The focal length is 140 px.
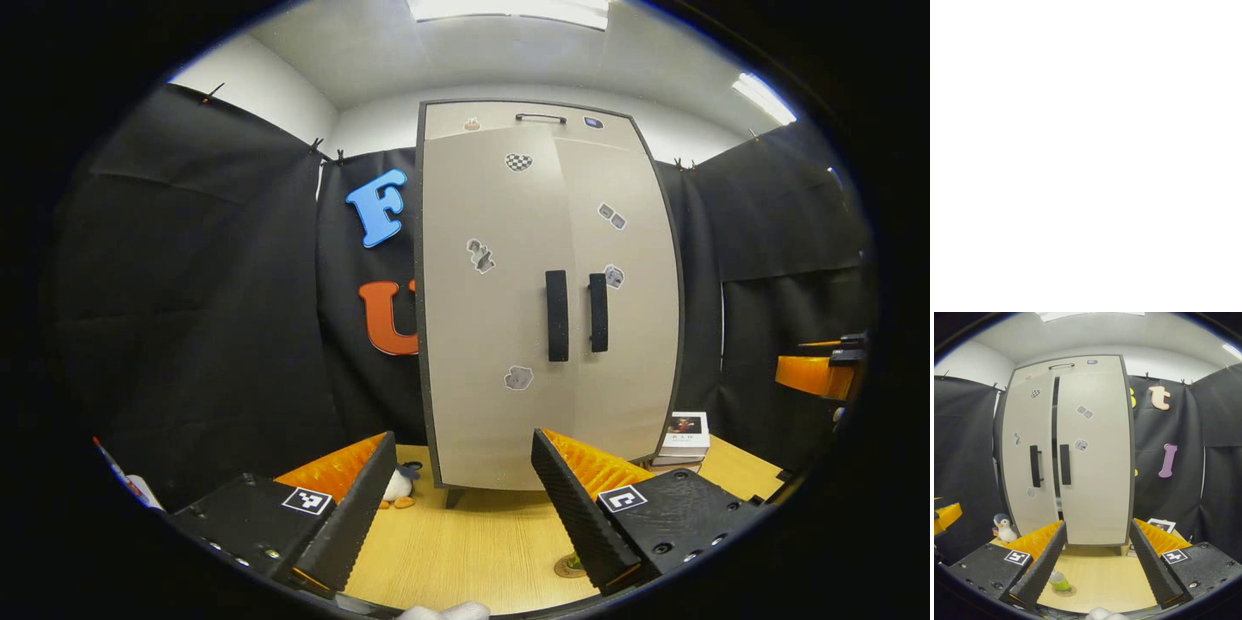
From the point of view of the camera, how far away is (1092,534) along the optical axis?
48.1 cm

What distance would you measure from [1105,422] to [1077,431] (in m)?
0.098

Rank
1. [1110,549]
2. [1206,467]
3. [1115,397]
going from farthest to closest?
1. [1206,467]
2. [1110,549]
3. [1115,397]

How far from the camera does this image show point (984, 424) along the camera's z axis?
89.3 centimetres

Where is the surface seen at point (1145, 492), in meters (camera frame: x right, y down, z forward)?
(0.450, 0.237, 0.989)

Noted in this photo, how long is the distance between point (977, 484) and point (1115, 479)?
1107mm

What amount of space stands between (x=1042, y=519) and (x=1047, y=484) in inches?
6.64

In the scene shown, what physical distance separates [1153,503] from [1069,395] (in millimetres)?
1044

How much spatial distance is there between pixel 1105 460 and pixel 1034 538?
37.0cm

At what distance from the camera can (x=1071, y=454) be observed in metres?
0.447

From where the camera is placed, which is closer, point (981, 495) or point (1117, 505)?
point (1117, 505)

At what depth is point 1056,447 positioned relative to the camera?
45.8 centimetres

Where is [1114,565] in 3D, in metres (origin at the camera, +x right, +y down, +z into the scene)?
(0.117, 0.523, 0.467)

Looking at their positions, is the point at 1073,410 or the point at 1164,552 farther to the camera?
the point at 1073,410

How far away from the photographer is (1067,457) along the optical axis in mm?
442

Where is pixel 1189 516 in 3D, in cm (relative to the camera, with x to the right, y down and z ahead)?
(92.3, 52.0, 92.2)

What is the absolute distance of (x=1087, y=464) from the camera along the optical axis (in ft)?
1.470

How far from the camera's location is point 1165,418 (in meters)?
0.905

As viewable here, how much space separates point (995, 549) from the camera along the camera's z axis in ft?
0.211

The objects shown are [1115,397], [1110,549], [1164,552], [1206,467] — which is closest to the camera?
[1164,552]

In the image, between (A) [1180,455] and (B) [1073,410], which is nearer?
(B) [1073,410]

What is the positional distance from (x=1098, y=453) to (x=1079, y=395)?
0.249 meters

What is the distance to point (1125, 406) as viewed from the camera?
42.2cm
